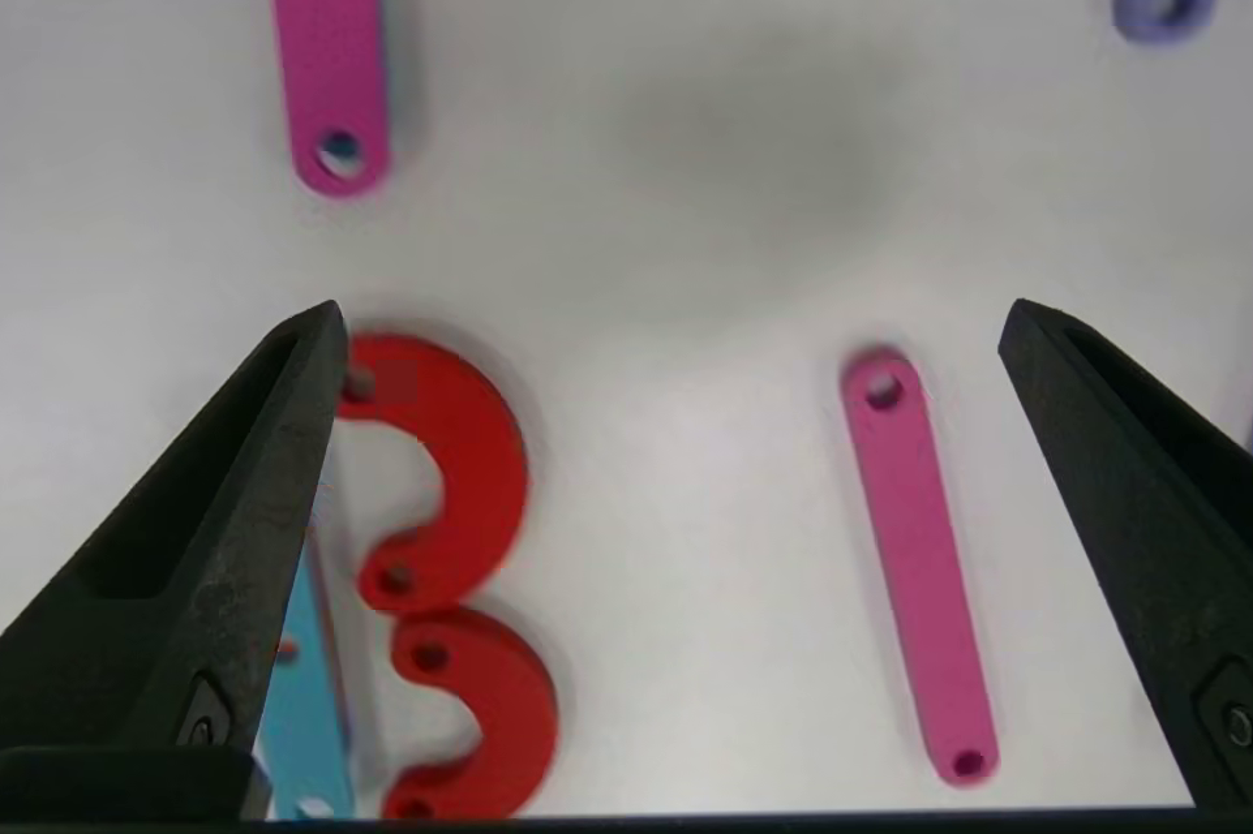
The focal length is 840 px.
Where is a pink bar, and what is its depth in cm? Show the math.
Pixel: (919, 567)
Opposite edges: (883, 575), (958, 558)
Size in the image = sqrt((958 - 883)**2 + (575 - 558)**2) = 77 px
Actual size ~ 1.8 cm
Distance from the camera = focal length * actual size / size in the image = 840 * 1.8 / 77 = 19.6 cm
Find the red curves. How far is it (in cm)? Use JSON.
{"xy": [451, 461], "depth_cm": 19.4}
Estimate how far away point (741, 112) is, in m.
0.182
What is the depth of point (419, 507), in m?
0.205
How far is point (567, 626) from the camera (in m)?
0.217
